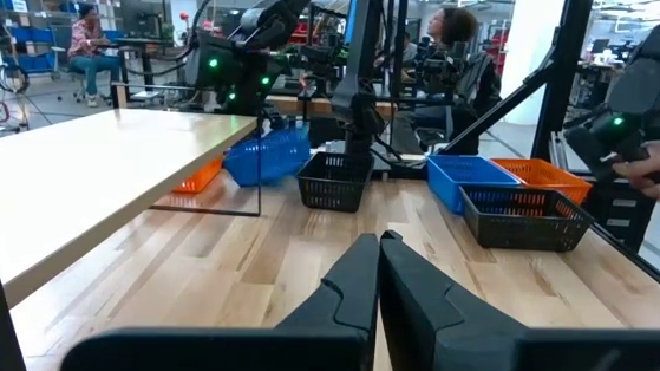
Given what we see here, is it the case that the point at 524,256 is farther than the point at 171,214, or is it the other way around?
the point at 171,214

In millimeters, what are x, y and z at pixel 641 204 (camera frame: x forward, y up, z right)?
(718, -39, 616)

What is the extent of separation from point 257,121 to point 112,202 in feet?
1.191

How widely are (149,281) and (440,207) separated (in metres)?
0.431

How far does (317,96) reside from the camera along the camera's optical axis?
184.1 centimetres

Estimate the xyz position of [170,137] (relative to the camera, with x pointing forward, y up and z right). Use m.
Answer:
(0.431, 0.053, -0.176)

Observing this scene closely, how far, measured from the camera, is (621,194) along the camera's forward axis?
71.6 cm

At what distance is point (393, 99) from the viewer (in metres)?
0.729

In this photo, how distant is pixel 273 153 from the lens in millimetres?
661

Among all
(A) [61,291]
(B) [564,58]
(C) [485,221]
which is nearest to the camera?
(A) [61,291]

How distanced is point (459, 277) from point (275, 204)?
30.4 cm

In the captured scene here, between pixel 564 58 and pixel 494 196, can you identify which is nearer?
pixel 494 196

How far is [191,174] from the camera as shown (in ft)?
1.195

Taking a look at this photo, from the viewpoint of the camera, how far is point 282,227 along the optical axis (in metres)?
0.539

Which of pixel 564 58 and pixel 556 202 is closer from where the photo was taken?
pixel 556 202

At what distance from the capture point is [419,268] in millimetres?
79

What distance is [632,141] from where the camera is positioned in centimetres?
37.0

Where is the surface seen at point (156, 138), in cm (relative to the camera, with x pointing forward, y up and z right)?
(42.3, 5.1, -18.8)

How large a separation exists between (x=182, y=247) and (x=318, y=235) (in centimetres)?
17.1

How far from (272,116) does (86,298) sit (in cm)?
38.1

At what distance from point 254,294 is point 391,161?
1.478ft

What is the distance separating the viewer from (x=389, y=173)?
0.749 meters

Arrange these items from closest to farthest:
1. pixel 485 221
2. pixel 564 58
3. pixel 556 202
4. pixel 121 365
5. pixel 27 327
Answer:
pixel 121 365, pixel 27 327, pixel 485 221, pixel 556 202, pixel 564 58
